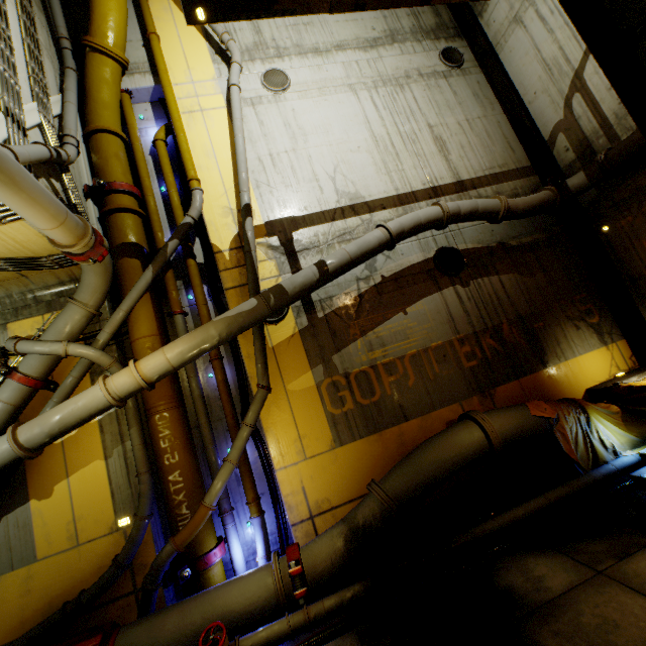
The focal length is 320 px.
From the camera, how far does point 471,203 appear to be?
7352 mm

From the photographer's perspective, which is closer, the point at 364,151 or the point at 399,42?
the point at 364,151

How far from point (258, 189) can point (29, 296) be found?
547 centimetres

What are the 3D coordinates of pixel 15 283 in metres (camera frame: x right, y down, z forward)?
(-6.19, -0.80, 6.50)

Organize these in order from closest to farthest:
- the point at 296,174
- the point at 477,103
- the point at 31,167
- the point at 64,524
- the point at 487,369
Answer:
the point at 31,167 → the point at 64,524 → the point at 487,369 → the point at 296,174 → the point at 477,103

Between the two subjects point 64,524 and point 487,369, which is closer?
point 64,524

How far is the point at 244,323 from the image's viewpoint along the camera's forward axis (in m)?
6.04

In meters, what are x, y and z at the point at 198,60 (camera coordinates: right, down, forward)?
(-3.42, -7.21, 8.86)

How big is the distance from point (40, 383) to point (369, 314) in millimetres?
6597

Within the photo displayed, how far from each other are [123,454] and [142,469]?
1.96 ft

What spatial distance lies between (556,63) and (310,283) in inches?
347

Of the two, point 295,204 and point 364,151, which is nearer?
point 295,204

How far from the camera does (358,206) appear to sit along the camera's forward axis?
8359 millimetres

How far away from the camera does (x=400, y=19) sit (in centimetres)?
1030

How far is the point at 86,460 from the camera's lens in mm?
6148

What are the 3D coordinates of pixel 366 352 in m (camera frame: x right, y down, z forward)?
(1.01, 0.68, 7.41)

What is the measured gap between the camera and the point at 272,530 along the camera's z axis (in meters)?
6.66

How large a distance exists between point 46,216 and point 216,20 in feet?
11.5

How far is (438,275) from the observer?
816 cm

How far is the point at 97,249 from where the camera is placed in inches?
215

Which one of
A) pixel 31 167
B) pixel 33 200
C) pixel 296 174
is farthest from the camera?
pixel 296 174

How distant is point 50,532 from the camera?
228 inches

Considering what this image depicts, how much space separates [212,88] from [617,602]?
12.4 metres
